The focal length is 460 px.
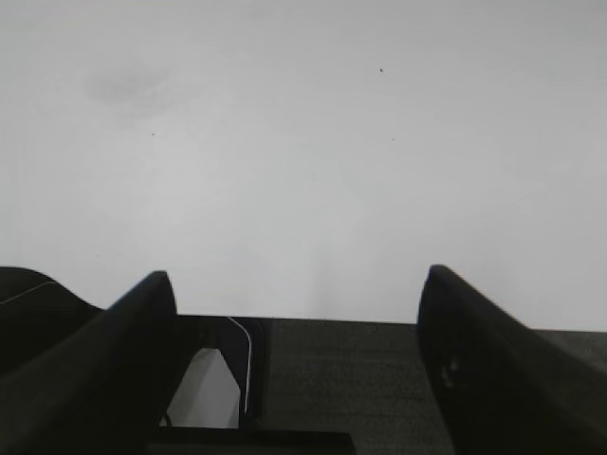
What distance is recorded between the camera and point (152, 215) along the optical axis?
28.5cm

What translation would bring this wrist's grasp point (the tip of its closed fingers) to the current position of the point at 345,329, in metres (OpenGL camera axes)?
(0.089, -0.234, -0.893)

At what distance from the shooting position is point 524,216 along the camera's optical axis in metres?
0.292

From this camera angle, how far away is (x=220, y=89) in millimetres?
288

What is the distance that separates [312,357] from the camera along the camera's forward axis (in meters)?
1.009

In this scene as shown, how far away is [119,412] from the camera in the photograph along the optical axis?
0.280ft

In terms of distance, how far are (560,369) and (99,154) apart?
0.274 metres

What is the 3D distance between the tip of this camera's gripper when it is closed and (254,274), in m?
0.168

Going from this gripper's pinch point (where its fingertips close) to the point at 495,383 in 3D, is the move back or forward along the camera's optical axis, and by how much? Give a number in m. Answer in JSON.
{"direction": "back", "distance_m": 0.040}

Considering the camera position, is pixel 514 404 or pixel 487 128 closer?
pixel 514 404

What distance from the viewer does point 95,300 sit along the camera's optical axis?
282 mm

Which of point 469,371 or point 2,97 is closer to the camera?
point 469,371

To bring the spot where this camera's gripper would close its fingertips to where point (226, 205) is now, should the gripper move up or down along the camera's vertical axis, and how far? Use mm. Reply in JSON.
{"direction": "up", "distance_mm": 29}

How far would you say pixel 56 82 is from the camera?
0.936 ft

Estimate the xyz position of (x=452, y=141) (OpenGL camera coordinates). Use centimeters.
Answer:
(9.2, 4.3, -29.2)

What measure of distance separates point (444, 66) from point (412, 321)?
16.1cm

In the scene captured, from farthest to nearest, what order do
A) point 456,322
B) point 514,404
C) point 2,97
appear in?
point 2,97, point 456,322, point 514,404

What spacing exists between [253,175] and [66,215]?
0.115m

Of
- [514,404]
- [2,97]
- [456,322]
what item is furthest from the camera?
[2,97]

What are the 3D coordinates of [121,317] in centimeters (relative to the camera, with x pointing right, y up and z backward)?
(-3.7, -2.1, -9.3)

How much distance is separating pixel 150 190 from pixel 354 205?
0.126m

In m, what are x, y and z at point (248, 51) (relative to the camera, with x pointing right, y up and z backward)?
(-0.036, 0.098, -0.290)

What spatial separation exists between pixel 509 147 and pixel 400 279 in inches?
4.23

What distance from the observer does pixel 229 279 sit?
0.285 meters

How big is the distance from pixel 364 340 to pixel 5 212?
2.765ft

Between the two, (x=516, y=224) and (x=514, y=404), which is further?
(x=516, y=224)

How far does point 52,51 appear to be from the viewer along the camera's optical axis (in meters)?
0.286
